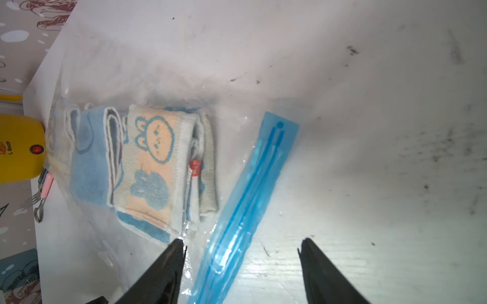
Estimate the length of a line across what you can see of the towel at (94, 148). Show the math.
Real span ~ 13.1 cm
Edges: (94, 107), (94, 203)
Span in the image = 203 - 107 = 96 px
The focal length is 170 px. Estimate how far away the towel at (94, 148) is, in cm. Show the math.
Depth = focal length * real span / span in the image = 170 * 13.1 / 96 = 23.2 cm
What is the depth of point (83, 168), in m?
0.264
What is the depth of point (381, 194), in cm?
12.2
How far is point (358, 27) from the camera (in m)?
0.128
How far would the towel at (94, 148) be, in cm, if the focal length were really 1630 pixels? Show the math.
Depth = focal length * real span / span in the image = 1630 * 13.1 / 96 = 222.4 cm
